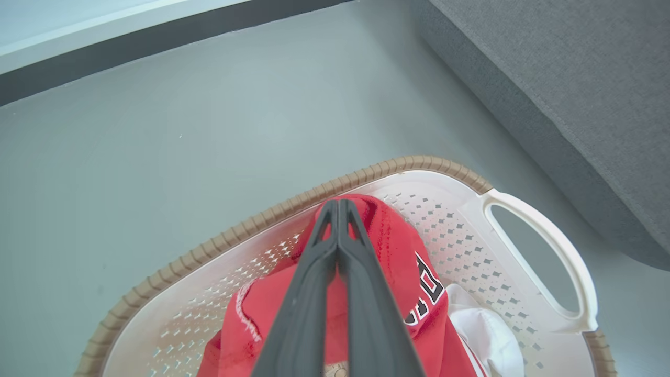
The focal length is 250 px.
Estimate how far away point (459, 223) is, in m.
0.219
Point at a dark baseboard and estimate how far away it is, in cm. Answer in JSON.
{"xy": [266, 12], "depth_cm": 41.7}
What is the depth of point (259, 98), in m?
0.382
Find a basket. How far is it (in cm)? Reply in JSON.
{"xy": [154, 333], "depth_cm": 17.3}
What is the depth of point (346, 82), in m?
0.422
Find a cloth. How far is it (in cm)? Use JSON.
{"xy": [480, 326], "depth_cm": 22.1}
